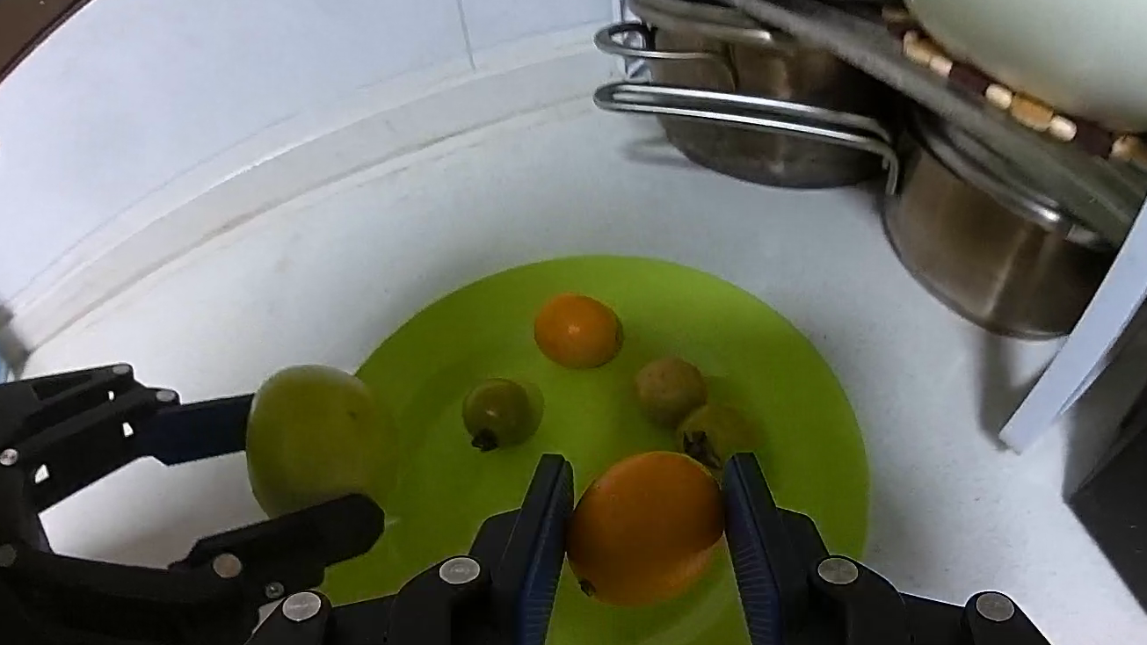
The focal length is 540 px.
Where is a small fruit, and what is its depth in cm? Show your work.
Pixel: (577, 330)
Edges: (533, 331), (621, 331)
Size in pixels = 621 - 533 = 88 px
Actual size: about 3.7 cm
Distance = focal length * actual size / size in pixels = 540 * 3.7 / 88 = 22.7 cm
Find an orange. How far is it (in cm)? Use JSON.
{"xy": [646, 529], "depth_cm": 10.2}
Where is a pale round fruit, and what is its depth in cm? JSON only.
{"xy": [319, 441], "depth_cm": 12.0}
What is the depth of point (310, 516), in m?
0.106
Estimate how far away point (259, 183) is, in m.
0.350
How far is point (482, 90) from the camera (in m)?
0.393
